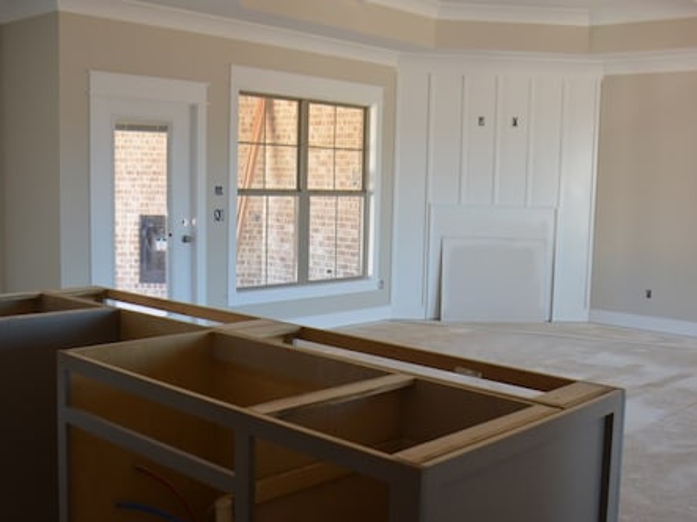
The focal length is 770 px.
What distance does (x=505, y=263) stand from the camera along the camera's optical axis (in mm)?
8181

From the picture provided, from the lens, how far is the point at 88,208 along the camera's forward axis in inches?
226

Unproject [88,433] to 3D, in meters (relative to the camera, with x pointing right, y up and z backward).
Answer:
(-0.81, -0.54, -2.46)

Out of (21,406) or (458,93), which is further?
(458,93)

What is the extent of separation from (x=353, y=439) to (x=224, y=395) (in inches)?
33.1

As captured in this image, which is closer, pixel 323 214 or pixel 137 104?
pixel 137 104

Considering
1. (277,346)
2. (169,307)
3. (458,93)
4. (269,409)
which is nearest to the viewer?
(269,409)

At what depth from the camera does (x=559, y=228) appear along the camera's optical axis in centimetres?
821

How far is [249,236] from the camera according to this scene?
22.7ft

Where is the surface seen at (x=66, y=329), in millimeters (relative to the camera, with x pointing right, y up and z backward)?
(-1124, -272, -3123)

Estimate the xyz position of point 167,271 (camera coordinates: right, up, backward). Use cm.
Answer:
(-146, -8, -629)

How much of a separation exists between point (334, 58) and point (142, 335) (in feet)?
15.5

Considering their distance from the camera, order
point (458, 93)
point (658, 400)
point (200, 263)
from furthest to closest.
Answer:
point (458, 93) > point (200, 263) > point (658, 400)

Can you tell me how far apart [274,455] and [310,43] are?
5.54 m

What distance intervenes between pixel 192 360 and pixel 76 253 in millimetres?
3257

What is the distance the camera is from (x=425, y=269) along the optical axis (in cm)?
823

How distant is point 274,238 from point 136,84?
6.40 feet

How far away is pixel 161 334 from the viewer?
10.2ft

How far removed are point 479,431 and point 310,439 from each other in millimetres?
391

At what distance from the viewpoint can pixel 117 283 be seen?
19.7 feet

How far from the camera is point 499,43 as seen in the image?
7.62 metres

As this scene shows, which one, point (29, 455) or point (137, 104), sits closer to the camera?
point (29, 455)

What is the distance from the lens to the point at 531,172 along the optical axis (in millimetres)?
8128
